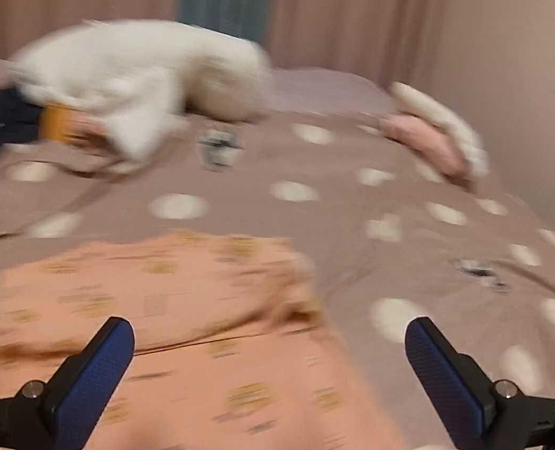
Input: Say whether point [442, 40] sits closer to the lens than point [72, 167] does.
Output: No.
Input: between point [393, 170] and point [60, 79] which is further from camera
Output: Point [393, 170].
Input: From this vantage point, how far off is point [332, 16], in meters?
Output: About 1.138 m.
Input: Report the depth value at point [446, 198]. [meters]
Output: About 0.588 m.
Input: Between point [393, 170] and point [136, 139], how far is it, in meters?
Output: About 0.482 m.
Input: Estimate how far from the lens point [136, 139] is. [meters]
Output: About 0.479 m.
